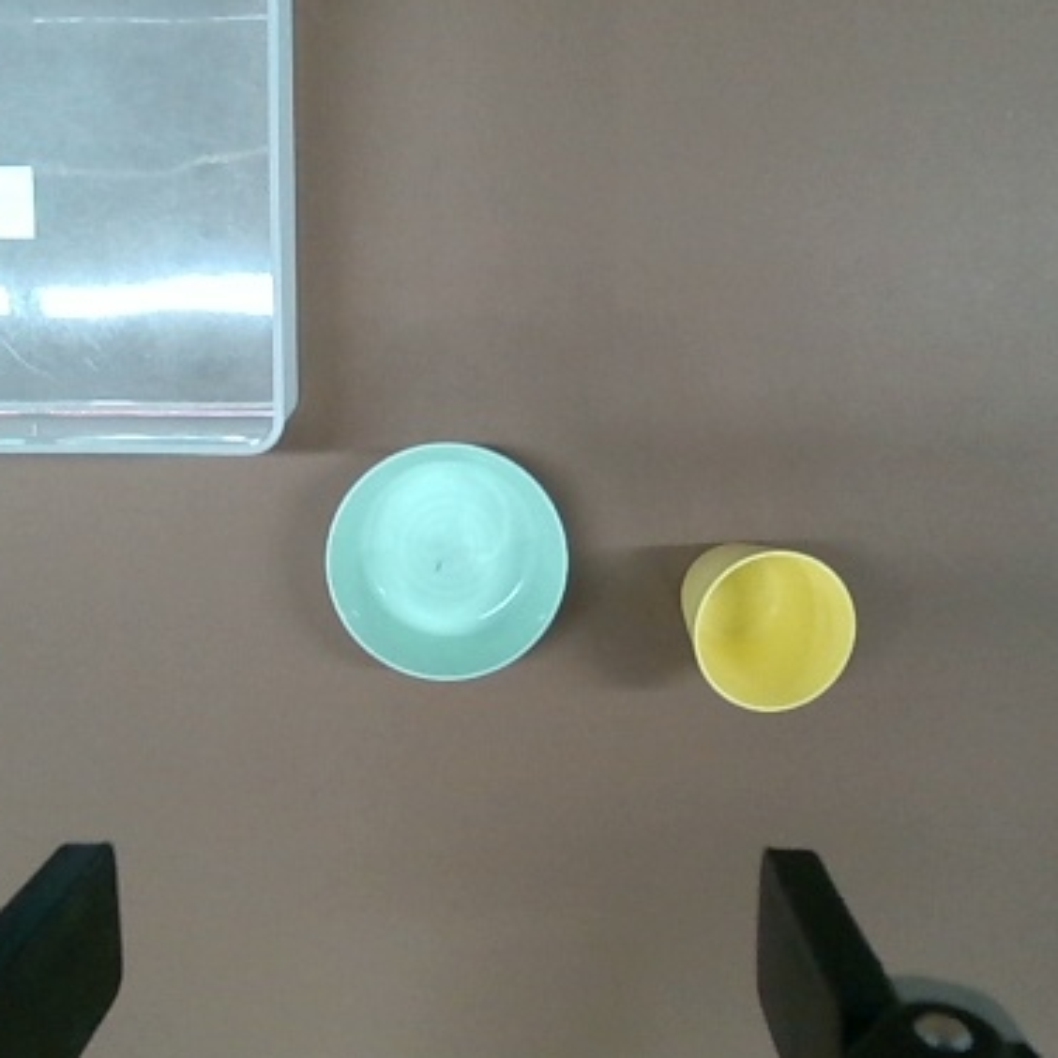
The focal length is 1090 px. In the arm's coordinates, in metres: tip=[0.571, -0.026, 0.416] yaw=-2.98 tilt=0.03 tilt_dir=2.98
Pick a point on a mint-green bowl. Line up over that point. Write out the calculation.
Mint-green bowl: at (451, 564)
Going straight down, the gripper lands at: (465, 542)
Gap right in the image ≈ -0.007 m
Gap up in the image ≈ -0.011 m
Image right, in the arm's axes = (cos(yaw), sin(yaw)) = (cos(-2.98), sin(-2.98)) = (-0.987, -0.161)
Image up, in the arm's axes = (-sin(yaw), cos(yaw)) = (0.161, -0.987)
Move = gap right × image right + gap up × image up = -0.007 × (-0.987, -0.161) + (-0.011) × (0.161, -0.987) = (0.005, 0.012) m
Target = tip + move = (0.571, -0.026) + (0.005, 0.012) = (0.576, -0.014) m
Distance to move = √(0.005² + 0.012²) = 0.013 m
Lined up before the move (within 0.02 m)? 0.013 < 0.02, so yes
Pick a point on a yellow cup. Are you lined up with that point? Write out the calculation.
Yellow cup: at (772, 628)
Going straight down, the gripper lands at: (465, 542)
Gap right in the image ≈ 0.161 m
Gap up in the image ≈ -0.046 m
Image right, in the arm's axes = (cos(yaw), sin(yaw)) = (cos(-2.98), sin(-2.98)) = (-0.987, -0.161)
Image up, in the arm's axes = (-sin(yaw), cos(yaw)) = (0.161, -0.987)
Move = gap right × image right + gap up × image up = 0.161 × (-0.987, -0.161) + (-0.046) × (0.161, -0.987) = (-0.166, 0.019) m
Target = tip + move = (0.571, -0.026) + (-0.166, 0.019) = (0.405, -0.007) m
Distance to move = √((-0.166)² + 0.019²) = 0.167 m
Lined up (within 0.02 m)? 0.167 ≥ 0.02, so no
